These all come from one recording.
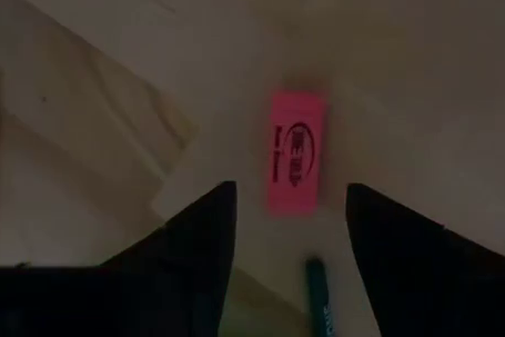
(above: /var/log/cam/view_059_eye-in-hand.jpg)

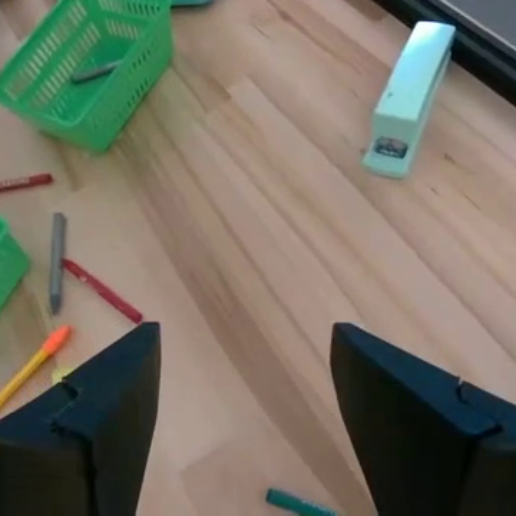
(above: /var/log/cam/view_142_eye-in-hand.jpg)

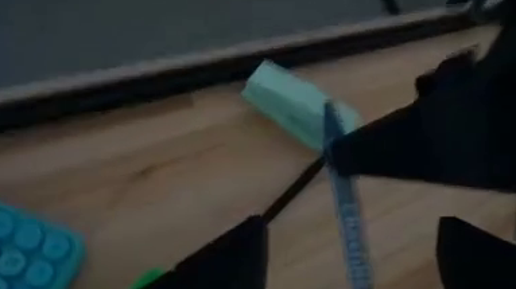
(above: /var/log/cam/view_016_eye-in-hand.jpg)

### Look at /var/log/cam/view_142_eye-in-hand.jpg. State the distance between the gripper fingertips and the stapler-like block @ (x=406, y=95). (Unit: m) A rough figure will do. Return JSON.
{"answer_m": 0.26}

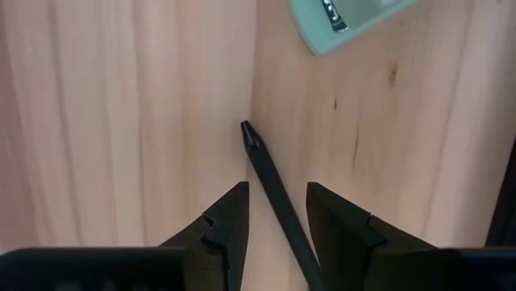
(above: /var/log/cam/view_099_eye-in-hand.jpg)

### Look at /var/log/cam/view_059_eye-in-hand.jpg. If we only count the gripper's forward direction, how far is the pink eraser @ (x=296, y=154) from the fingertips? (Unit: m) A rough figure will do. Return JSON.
{"answer_m": 0.04}

